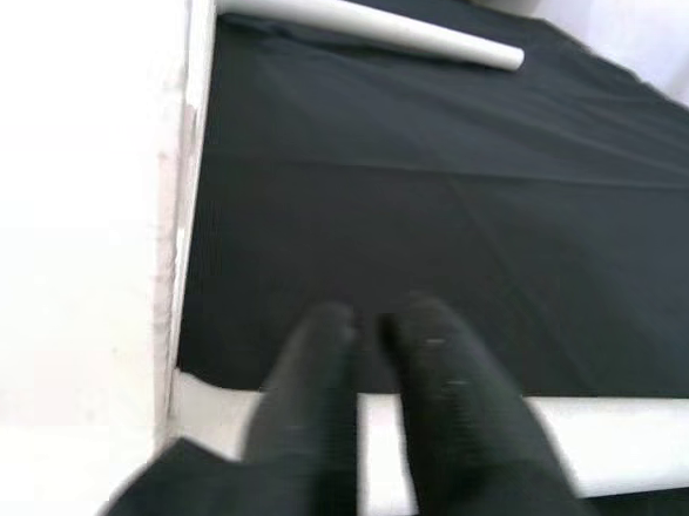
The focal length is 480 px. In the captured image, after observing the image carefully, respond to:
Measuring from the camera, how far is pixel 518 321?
0.860 feet

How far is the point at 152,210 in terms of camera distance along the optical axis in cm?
7.8

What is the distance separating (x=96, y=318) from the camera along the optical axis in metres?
0.088

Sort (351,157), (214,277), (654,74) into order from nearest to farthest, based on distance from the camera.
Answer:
1. (214,277)
2. (351,157)
3. (654,74)

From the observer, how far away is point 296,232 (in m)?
0.277

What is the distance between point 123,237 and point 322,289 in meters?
0.169

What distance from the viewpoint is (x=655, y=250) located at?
351 mm

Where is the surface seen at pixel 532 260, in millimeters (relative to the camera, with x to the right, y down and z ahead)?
(121, 2, 310)

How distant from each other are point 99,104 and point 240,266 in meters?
0.179

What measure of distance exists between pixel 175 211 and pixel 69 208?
0.017m

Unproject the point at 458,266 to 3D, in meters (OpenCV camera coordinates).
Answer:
(0.068, 0.005, 0.288)

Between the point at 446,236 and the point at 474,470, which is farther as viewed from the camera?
the point at 446,236

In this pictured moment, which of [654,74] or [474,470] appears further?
[654,74]

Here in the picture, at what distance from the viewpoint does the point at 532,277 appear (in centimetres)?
29.5

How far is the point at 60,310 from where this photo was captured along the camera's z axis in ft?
0.288

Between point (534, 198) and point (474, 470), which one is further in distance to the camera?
point (534, 198)

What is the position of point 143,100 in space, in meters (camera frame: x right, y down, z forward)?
(-0.030, -0.023, 0.070)

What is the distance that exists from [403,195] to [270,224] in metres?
0.106

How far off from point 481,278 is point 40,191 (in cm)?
24.7

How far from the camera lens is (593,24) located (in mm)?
810

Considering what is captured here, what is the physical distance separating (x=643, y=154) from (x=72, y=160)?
551mm

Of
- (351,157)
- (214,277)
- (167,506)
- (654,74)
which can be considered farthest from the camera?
(654,74)

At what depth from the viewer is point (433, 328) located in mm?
79
